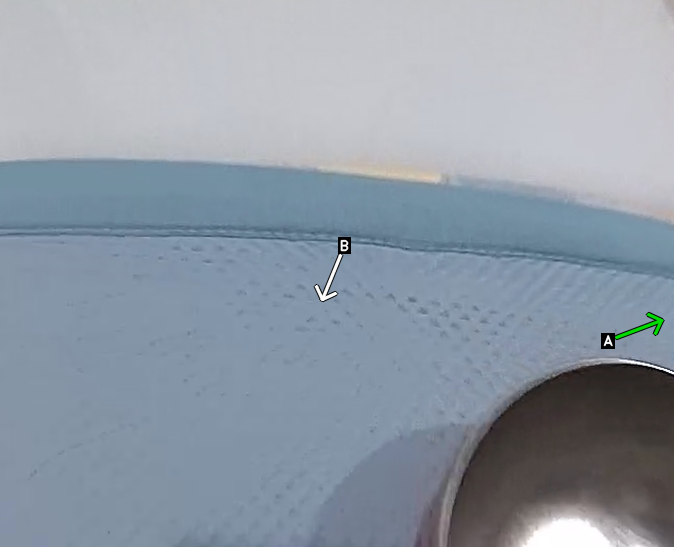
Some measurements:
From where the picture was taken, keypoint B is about 22.8 cm away.
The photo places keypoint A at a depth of 25.2 cm.
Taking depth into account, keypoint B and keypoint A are 14.7 cm apart.
